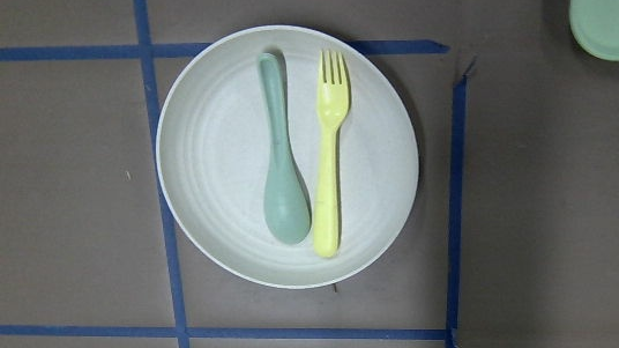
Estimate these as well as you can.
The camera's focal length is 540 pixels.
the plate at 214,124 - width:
203 millimeters
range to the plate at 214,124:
427 millimeters
